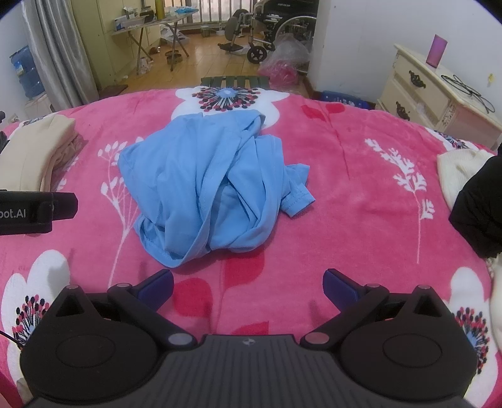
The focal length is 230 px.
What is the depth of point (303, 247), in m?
0.268
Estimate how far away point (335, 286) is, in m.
0.119
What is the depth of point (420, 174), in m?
0.333
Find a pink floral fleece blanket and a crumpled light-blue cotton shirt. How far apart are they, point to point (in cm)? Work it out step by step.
Pink floral fleece blanket: pixel (361, 195), depth ≈ 30.9 cm
Crumpled light-blue cotton shirt: pixel (207, 185), depth ≈ 21.8 cm
Offset across the image ≈ 20.0 cm
Depth offset = 30.9 - 21.8 = 9.1 cm
Distance = √(offset across the image² + depth offset²) = √(20.0² + 9.1²) = 22.0 cm
